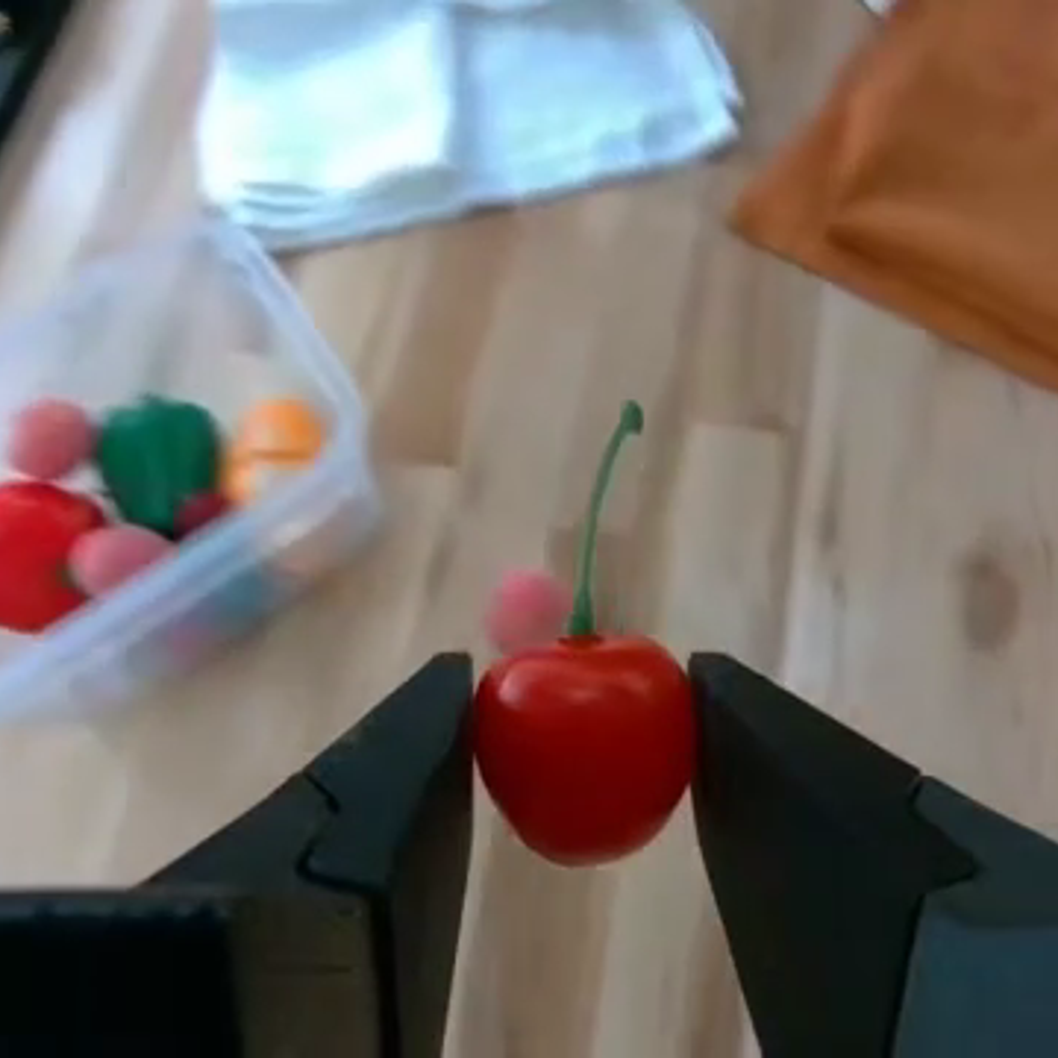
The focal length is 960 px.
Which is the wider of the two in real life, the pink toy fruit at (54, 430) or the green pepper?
The green pepper.
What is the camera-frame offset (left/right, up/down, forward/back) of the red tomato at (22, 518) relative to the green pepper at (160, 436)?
Left by 44 millimetres, then down by 31 millimetres, then back by 15 millimetres.
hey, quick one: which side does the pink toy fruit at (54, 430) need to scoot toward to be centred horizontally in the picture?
Right.
